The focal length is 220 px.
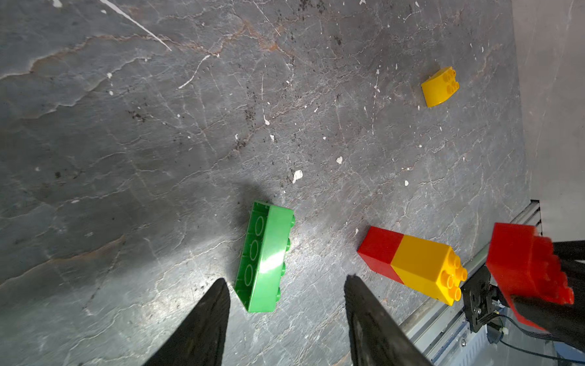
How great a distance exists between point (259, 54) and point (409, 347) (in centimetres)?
18.4

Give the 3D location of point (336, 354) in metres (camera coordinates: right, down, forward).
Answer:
(0.041, 0.152, 0.219)

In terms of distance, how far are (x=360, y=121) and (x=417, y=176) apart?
0.116 metres

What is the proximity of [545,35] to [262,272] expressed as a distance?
0.726 m

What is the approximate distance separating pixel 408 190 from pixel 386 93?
0.113 m

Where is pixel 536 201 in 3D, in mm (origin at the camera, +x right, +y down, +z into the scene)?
(576, 39, 534)

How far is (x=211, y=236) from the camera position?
0.510 ft

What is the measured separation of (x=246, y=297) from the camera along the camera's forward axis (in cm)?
15.0

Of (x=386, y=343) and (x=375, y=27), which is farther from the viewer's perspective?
(x=375, y=27)

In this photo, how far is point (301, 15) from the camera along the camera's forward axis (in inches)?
7.43

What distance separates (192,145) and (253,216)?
0.065 m

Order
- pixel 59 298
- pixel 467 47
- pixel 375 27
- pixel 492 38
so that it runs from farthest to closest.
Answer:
pixel 492 38 > pixel 467 47 > pixel 375 27 > pixel 59 298

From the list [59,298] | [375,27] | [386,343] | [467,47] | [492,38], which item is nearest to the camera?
[386,343]

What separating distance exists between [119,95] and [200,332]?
0.430 feet

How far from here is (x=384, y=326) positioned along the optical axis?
0.228ft

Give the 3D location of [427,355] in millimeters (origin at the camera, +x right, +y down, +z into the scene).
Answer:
(173, 206, 298)

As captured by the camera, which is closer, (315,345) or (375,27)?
(315,345)

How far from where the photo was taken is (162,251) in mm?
140

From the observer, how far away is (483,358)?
38.1 centimetres

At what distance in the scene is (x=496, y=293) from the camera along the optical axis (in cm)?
37.3

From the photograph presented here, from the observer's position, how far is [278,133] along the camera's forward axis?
18.0cm

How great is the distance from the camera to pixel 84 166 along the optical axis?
119mm

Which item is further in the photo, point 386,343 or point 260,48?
point 260,48
